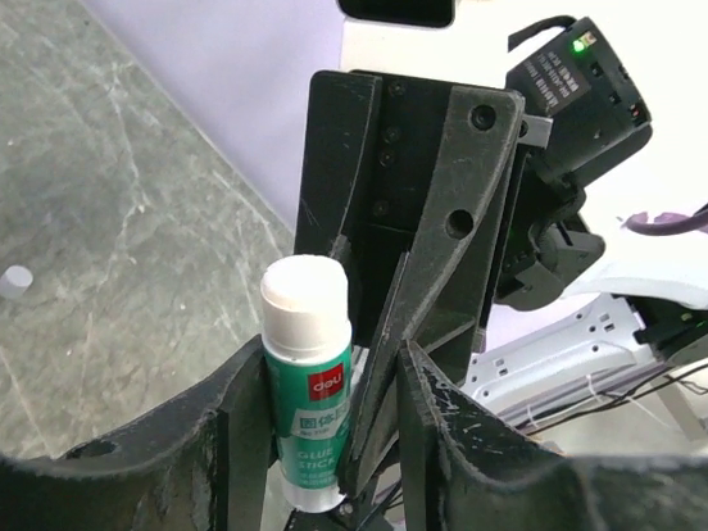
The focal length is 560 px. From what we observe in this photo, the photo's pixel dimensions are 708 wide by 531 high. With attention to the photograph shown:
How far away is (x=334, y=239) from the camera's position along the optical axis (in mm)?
173

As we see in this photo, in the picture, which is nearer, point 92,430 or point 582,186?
point 582,186

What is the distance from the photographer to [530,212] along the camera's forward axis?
291 mm

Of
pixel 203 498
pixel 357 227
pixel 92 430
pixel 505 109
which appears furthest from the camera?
pixel 92 430

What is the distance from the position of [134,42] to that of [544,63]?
28.25 inches

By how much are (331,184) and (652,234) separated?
11.33 inches

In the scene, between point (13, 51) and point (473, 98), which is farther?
point (13, 51)

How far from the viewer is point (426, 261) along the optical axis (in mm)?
159

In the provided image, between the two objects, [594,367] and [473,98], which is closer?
[473,98]

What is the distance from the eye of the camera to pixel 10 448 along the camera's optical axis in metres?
0.384

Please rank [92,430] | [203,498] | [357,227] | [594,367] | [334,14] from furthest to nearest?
[334,14] > [594,367] > [92,430] > [357,227] > [203,498]

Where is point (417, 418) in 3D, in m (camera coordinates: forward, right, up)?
(0.094, 0.011, -0.026)

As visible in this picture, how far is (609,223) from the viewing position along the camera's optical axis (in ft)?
1.193

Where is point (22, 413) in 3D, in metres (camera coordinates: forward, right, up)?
(0.402, -0.243, -0.109)

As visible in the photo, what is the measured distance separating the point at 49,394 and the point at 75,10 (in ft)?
1.714

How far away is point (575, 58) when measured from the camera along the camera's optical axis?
23.2 centimetres

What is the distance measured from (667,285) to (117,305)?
466mm

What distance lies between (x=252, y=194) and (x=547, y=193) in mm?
558

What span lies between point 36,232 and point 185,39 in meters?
0.402

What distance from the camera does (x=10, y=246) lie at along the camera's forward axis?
46.9 cm

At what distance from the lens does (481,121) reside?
168 millimetres

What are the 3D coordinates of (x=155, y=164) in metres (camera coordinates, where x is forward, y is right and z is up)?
(0.664, -0.235, 0.119)

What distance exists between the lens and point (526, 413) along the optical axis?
874 millimetres
